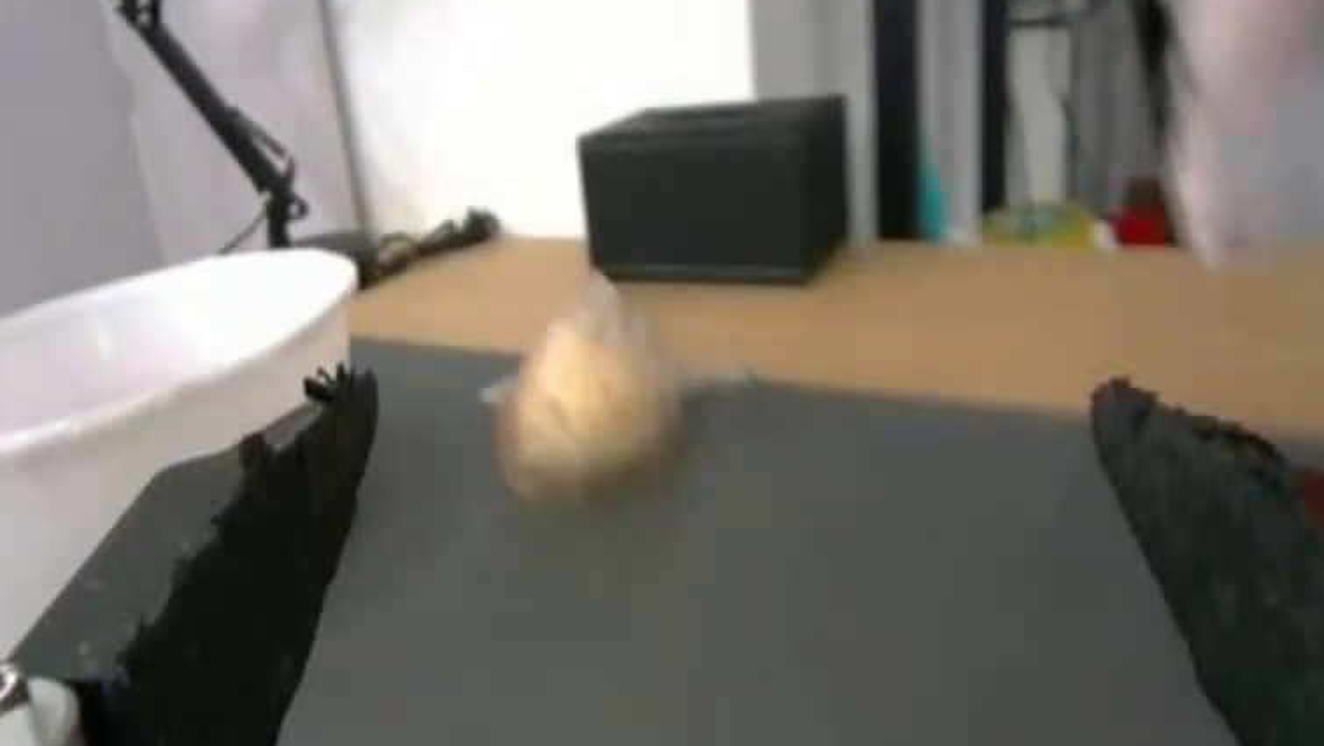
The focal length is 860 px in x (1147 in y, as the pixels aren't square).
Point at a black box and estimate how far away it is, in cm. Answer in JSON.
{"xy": [721, 188], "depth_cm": 67.7}
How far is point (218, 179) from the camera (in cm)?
113.2
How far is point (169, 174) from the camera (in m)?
1.17
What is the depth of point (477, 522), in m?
0.45
